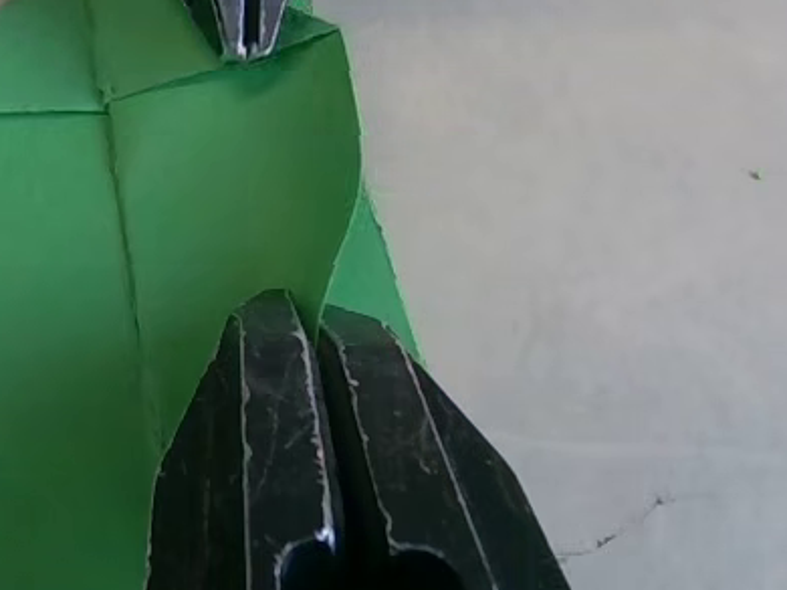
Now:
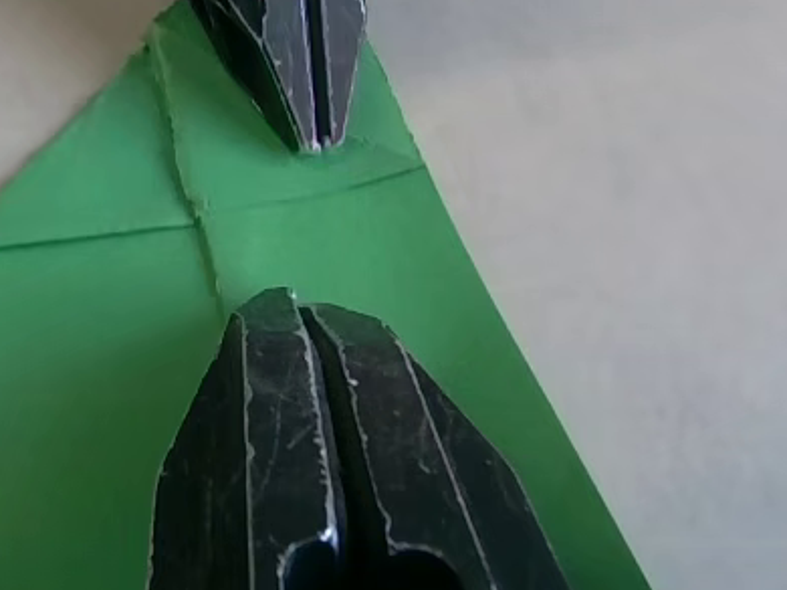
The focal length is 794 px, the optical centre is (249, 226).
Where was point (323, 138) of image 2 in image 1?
[250, 43]
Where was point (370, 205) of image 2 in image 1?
[287, 104]
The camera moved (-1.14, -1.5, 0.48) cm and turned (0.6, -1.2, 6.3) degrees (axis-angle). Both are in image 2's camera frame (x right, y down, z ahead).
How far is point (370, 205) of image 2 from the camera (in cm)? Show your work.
Match in image 1: (287, 104)
Lens distortion: small
Corrected for the turn = (287, 104) rotated by (-0.6, 1.2, -6.3) degrees = (290, 108)
Disparity in y = 108 - 205 = -97 px
Pixels from centre = 108 - 226 = -118 px
Depth = (focal length * move down - pixels from centre * move ahead) / disparity = (794 * (-1.5) - (-118) * 0.48) / (-97) = (-1191 - (-56.64)) / (-97) = -1134.36 / (-97) = 11.7 cm
